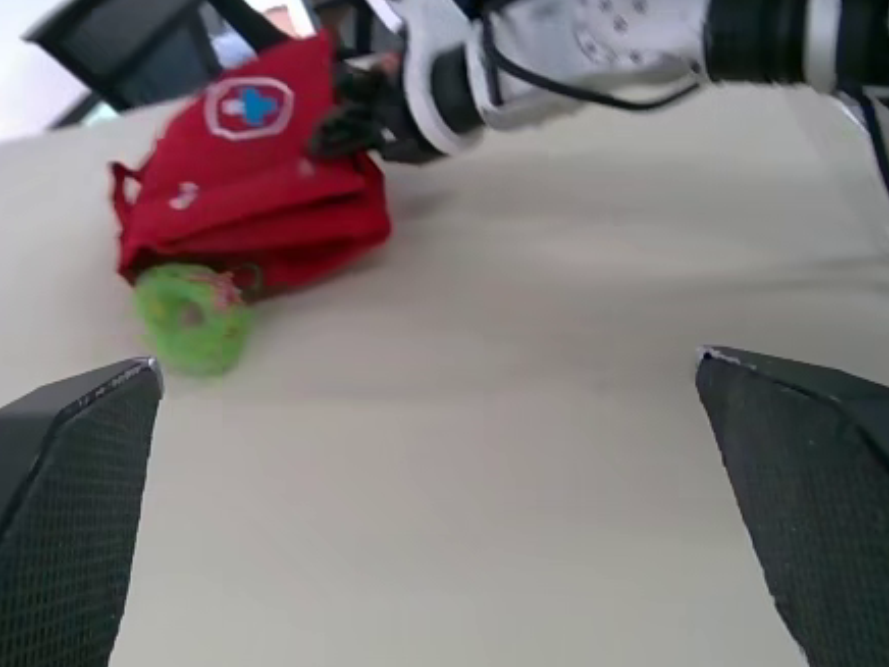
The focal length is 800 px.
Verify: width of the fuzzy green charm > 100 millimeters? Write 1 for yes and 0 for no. 0
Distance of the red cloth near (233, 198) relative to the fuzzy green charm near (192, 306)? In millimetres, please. Looks like 72 millimeters.
